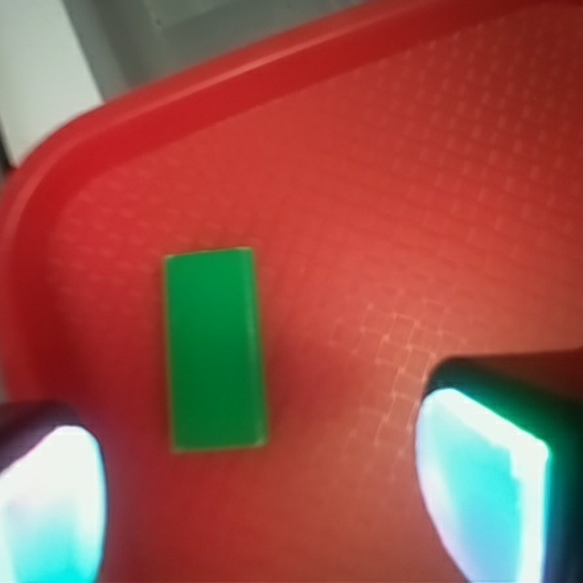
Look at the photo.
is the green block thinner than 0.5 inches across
No.
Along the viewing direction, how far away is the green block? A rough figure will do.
5 inches.
